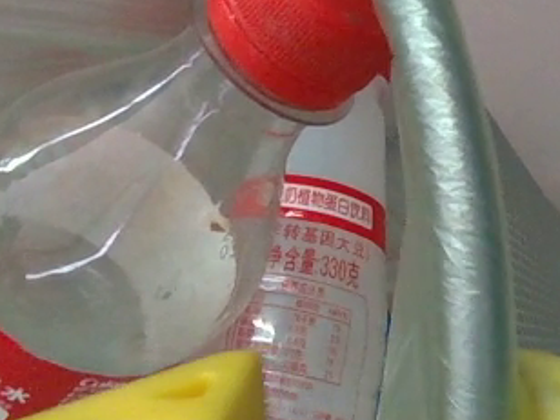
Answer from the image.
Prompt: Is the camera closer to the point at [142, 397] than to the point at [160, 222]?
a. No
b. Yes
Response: b. Yes

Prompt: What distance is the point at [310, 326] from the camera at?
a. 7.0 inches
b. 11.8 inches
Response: a. 7.0 inches

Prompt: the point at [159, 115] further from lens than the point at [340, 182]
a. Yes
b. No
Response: b. No

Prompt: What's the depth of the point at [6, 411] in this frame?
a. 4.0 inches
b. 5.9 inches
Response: b. 5.9 inches

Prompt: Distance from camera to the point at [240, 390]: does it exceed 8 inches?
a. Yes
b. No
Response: b. No

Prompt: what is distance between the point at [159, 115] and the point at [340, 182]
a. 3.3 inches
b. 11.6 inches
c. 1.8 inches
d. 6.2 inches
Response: a. 3.3 inches

